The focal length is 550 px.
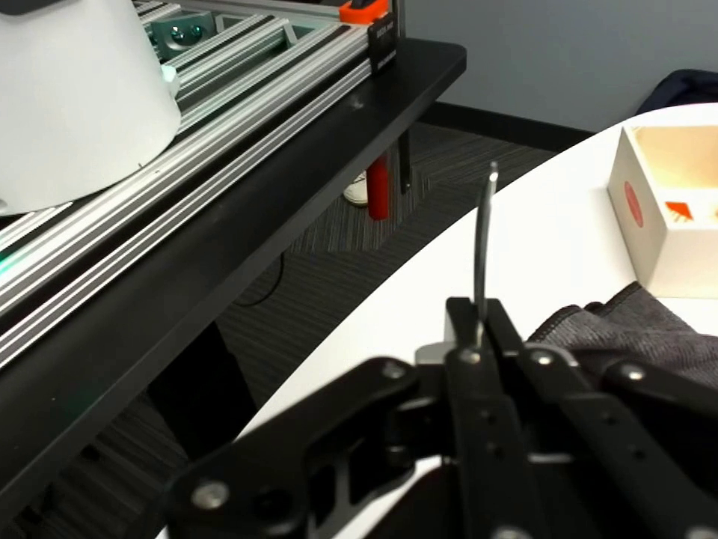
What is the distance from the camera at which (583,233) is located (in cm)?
42.6

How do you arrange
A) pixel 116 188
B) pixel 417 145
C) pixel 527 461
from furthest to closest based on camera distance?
1. pixel 417 145
2. pixel 116 188
3. pixel 527 461

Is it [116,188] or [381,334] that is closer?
[116,188]

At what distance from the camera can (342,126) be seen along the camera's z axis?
1.291 ft

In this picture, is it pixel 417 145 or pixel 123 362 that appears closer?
pixel 123 362

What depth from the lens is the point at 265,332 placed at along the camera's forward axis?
1396 millimetres

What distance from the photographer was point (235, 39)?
441 mm

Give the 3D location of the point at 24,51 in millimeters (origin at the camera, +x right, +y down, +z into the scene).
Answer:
(-148, -97, 247)

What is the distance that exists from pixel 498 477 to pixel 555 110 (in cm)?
188.8

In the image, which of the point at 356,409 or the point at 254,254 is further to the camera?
the point at 254,254

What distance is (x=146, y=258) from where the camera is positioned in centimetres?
30.5

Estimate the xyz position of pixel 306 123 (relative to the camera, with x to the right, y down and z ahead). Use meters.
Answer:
(-0.037, -0.105, 0.393)

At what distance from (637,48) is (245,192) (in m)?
1.559

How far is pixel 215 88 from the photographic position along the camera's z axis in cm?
37.5

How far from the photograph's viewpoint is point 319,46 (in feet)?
1.345

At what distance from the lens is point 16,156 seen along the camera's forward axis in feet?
0.868

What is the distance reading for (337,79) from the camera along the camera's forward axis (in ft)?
1.358

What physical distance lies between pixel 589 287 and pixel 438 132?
174.2 centimetres

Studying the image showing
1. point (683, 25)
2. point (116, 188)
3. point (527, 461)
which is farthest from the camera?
point (683, 25)

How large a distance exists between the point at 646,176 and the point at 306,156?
232 millimetres

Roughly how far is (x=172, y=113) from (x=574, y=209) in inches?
12.36

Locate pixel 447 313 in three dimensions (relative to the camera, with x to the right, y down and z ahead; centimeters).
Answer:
(2.6, 1.3, 16.0)

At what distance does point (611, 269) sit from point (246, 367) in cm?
105.1
